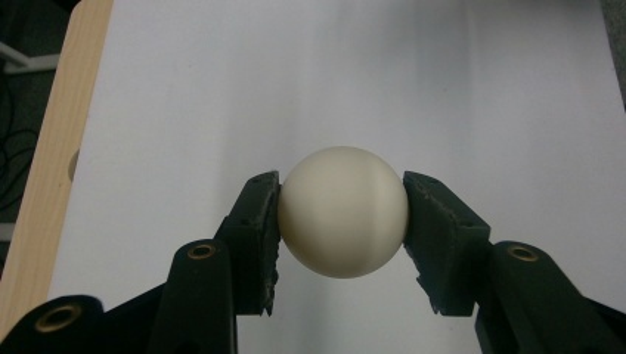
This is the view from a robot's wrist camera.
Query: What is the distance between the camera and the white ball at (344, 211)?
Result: About 7.7cm from the camera.
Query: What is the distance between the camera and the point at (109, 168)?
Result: About 33.9cm from the camera.
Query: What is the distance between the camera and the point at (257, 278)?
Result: About 6.7cm from the camera.
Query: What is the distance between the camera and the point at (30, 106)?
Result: About 142.9cm from the camera.
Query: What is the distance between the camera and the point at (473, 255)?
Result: About 6.4cm from the camera.
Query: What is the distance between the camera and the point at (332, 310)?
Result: About 25.2cm from the camera.
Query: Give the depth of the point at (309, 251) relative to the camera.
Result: Around 8.1cm.
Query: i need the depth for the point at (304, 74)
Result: 31.0cm, roughly.
